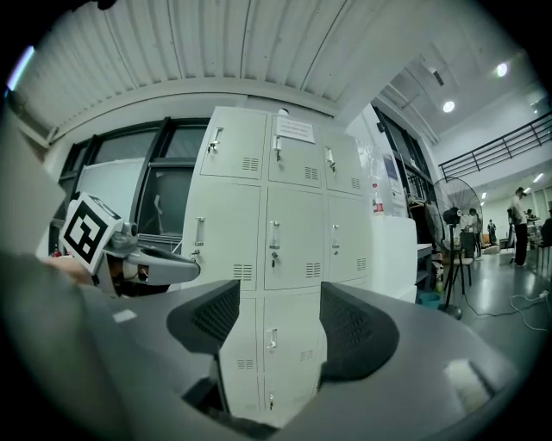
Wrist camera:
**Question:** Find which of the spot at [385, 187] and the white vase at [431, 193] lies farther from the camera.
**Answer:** no white vase in this image

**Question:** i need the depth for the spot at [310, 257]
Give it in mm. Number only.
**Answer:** 532

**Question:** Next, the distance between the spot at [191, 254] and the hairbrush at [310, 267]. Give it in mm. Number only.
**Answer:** not in this picture

